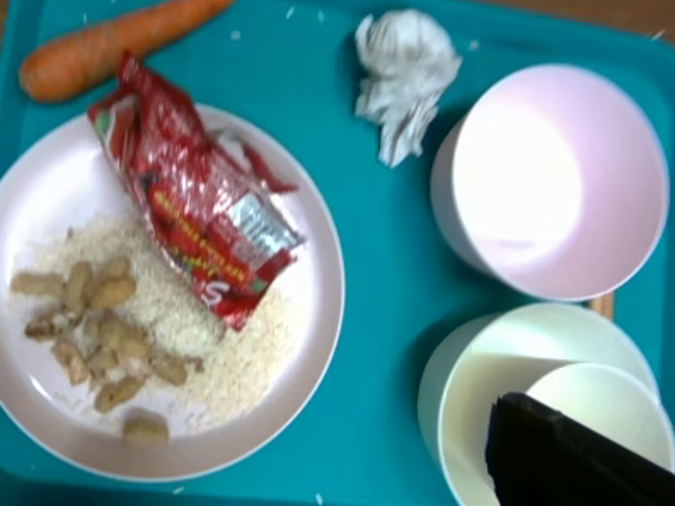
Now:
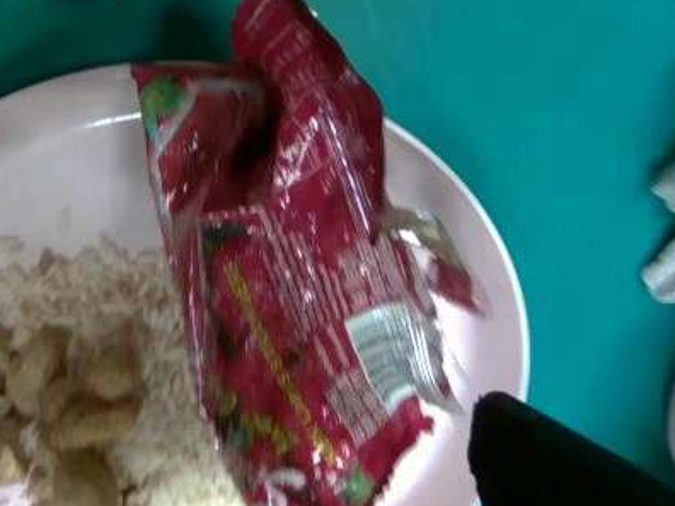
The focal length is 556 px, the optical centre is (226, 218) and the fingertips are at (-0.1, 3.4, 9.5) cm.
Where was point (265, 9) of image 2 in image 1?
[128, 68]
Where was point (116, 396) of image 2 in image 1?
[120, 274]
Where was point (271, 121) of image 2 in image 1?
[146, 112]
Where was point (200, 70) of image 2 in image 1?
[112, 99]
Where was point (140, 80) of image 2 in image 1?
[92, 116]
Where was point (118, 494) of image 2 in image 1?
[137, 334]
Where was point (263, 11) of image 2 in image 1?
[127, 69]
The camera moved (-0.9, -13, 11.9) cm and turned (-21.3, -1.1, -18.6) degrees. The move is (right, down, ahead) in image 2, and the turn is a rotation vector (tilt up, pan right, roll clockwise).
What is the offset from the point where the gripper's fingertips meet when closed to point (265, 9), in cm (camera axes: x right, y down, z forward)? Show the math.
Match in image 1: (128, 68)
Lens distortion: small
With the camera's turn undone = (128, 68) rotated by (21.3, 1.1, 18.6) degrees = (222, -216)
Disparity in y = -216 - 9 = -225 px
Pixels from centre = -216 - 218 = -434 px
Depth = (focal length * move down - pixels from centre * move ahead) / disparity = (556 * (-13) - (-434) * 11.9) / (-225) = (-7228 - (-5164.6)) / (-225) = -2063.4 / (-225) = 9.2 cm
Right of the camera = (x - centre x) * depth / focal length = (265 - 226) * 9.2 / 556 = 0.6 cm
Down from the camera = (y - centre y) * depth / focal length = (9 - 218) * 9.2 / 556 = -3.5 cm
Offset = (right, down, depth) - fingertips = (0.6, -3.5, 9.2) - (-0.1, 3.4, 9.5) = (0.7, -6.9, -0.3) cm
Between the fingers? no
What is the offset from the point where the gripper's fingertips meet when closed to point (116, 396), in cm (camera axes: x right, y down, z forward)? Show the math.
Match in image 1: (120, 274)
Lens distortion: small
With the camera's turn undone = (120, 274) rotated by (21.3, 1.1, 18.6) degrees = (148, 30)
Disparity in y = 30 - 396 = -366 px
Pixels from centre = 30 - 218 = -188 px
Depth = (focal length * move down - pixels from centre * move ahead) / disparity = (556 * (-13) - (-188) * 11.9) / (-366) = (-7228 - (-2237.2)) / (-366) = -4990.8 / (-366) = 13.6 cm
Right of the camera = (x - centre x) * depth / focal length = (116 - 226) * 13.6 / 556 = -2.7 cm
Down from the camera = (y - centre y) * depth / focal length = (396 - 218) * 13.6 / 556 = 4.4 cm
Offset = (right, down, depth) - fingertips = (-2.7, 4.4, 13.6) - (-0.1, 3.4, 9.5) = (-2.6, 1.0, 4.1) cm
Between the fingers? no
